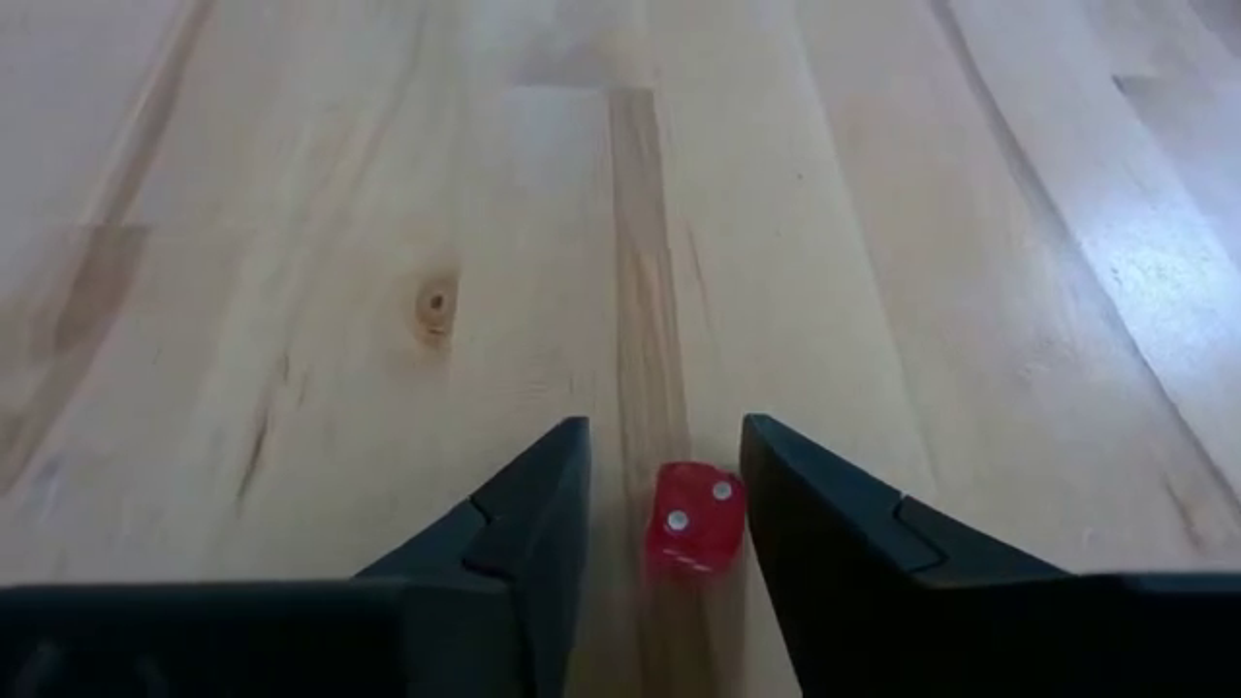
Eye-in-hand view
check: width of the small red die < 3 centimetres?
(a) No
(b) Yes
b
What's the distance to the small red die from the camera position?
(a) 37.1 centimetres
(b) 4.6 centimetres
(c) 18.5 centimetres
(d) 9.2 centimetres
d
